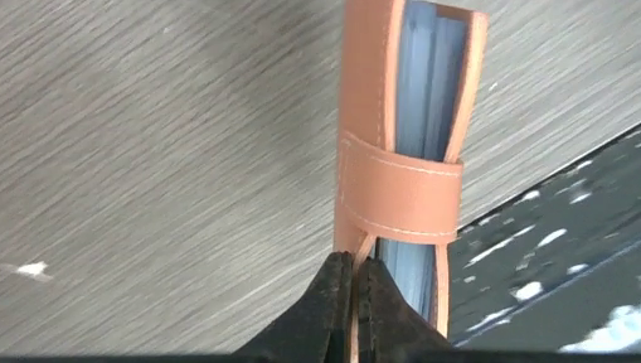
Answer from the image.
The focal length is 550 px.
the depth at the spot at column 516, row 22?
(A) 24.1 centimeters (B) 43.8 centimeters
A
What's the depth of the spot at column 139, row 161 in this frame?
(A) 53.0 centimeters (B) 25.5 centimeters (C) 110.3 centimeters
B
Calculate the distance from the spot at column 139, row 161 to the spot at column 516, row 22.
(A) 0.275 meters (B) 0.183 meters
B
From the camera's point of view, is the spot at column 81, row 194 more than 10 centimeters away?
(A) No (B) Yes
B
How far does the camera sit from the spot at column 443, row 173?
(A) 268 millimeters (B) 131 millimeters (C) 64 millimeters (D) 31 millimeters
B
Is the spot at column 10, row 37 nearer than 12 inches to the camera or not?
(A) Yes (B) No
A
